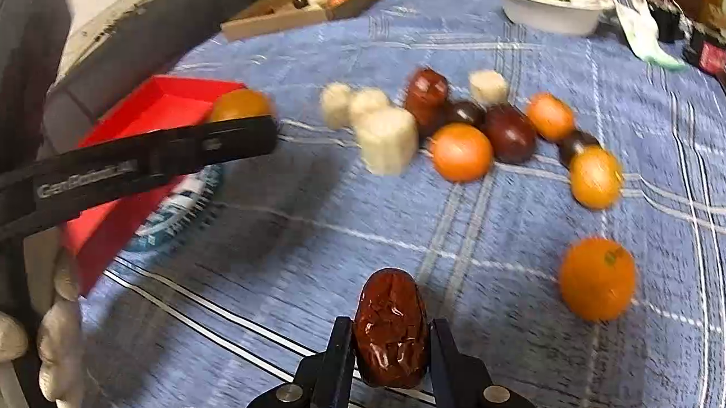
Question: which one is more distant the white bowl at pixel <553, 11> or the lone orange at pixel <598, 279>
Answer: white bowl

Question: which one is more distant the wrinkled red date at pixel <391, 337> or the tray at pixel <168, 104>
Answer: tray

